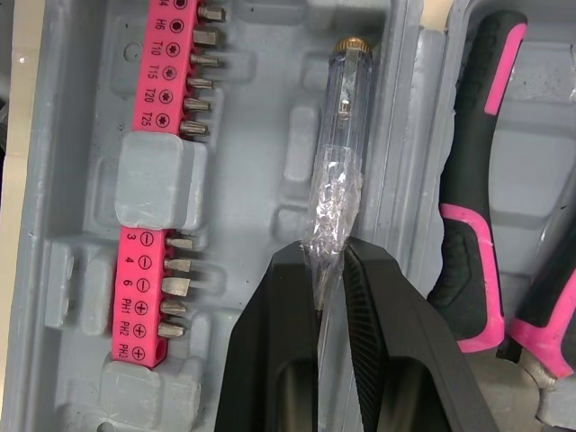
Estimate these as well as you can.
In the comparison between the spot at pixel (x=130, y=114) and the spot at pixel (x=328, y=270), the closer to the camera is the spot at pixel (x=328, y=270).
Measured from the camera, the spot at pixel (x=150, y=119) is 116 mm away.
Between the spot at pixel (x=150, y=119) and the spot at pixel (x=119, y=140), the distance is 20 mm.
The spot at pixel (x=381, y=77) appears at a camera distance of 104 mm.
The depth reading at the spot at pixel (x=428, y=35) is 103 mm.
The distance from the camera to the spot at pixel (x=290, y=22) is 116 mm.
